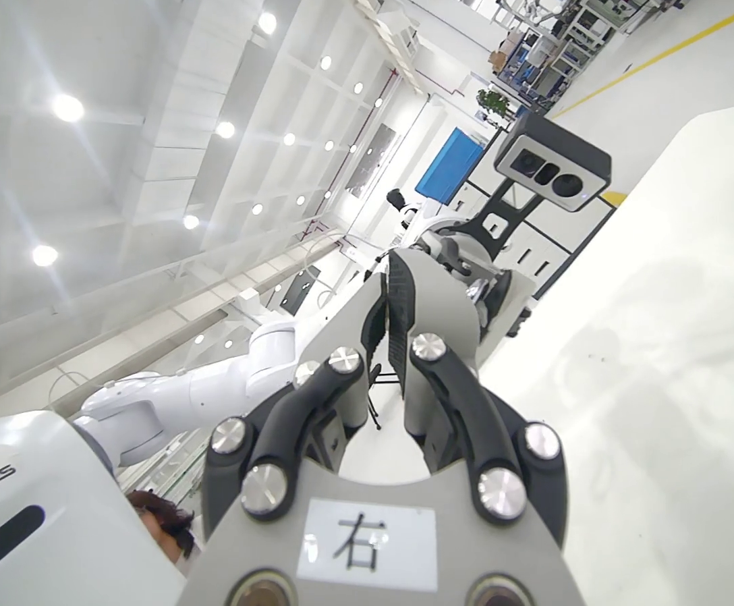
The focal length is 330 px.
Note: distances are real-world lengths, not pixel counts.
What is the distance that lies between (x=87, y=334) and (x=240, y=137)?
3.120 m

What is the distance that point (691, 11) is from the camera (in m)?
2.148

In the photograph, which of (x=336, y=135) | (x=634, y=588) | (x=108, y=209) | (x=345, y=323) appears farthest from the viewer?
(x=336, y=135)

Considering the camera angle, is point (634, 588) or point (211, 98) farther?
point (211, 98)

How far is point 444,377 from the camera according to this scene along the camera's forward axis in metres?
0.085

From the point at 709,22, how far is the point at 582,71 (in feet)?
11.058

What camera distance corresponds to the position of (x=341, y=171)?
20.656 ft

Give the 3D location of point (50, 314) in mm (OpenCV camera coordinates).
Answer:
(-3367, 143, 3285)

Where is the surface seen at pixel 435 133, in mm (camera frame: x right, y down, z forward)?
(1342, -3217, 5746)

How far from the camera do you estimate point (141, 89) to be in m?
2.674

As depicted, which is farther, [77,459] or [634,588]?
[77,459]

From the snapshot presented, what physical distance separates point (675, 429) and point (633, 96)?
3564 mm

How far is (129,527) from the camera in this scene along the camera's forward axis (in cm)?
38.8

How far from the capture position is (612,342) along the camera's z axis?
13.94 inches

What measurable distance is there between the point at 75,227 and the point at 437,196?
3.479 metres

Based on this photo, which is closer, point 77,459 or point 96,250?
point 77,459

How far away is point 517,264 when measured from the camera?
6.337 feet

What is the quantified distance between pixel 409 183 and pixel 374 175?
27.26 inches

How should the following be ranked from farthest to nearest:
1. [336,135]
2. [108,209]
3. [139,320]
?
[336,135] > [139,320] > [108,209]

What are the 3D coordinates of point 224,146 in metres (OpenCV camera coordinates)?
(-1.803, -2.008, 3.928)

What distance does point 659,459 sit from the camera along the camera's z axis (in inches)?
9.46

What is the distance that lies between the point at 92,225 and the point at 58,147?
885mm

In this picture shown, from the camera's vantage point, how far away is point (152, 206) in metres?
3.501
